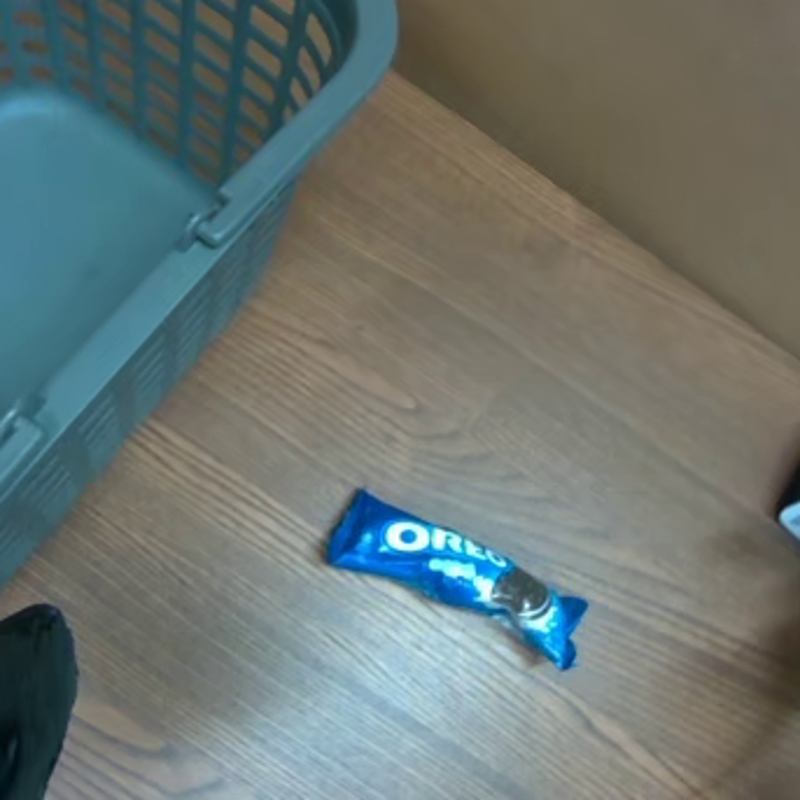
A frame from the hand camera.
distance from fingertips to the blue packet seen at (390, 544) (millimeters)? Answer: It measures 430mm.
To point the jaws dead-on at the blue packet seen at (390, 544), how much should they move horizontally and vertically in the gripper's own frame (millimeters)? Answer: It's 50mm left and 252mm down in the gripper's frame.
